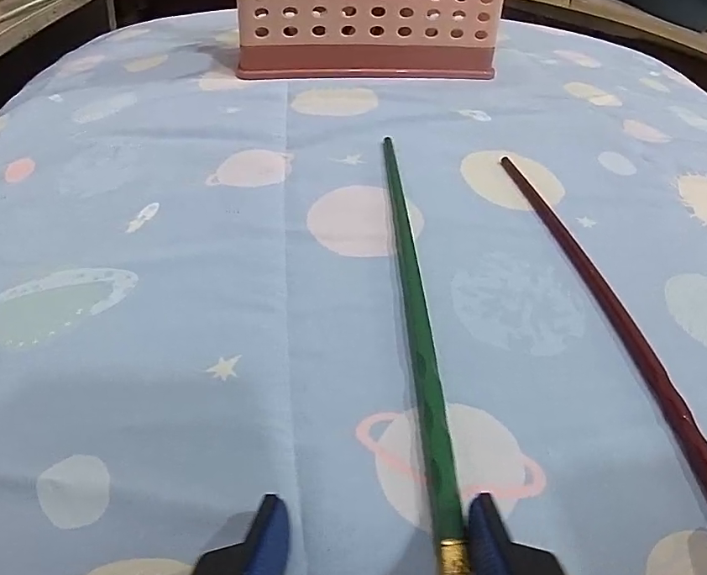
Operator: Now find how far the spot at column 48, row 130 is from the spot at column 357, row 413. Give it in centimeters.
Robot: About 28.6 centimeters, straight-line.
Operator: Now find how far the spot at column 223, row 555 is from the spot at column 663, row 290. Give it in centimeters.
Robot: About 19.4 centimeters, straight-line.
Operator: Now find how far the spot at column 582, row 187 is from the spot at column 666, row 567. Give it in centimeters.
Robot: About 18.8 centimeters, straight-line.
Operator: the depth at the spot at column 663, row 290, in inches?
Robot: 7.5 inches.
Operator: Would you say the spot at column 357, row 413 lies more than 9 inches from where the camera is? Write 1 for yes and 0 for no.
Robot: 0
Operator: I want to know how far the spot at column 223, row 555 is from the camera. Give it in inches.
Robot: Roughly 3.4 inches.
